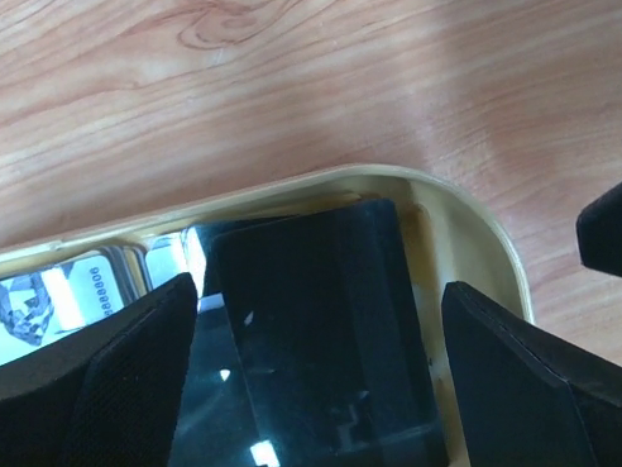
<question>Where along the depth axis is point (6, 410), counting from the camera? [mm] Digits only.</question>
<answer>65</answer>
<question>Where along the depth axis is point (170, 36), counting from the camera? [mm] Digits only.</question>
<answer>167</answer>
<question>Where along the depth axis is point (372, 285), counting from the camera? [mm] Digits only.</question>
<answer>157</answer>
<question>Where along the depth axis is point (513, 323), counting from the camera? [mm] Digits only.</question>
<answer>111</answer>
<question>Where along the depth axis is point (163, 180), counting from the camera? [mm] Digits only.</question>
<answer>175</answer>
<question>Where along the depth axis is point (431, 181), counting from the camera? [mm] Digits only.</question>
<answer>145</answer>
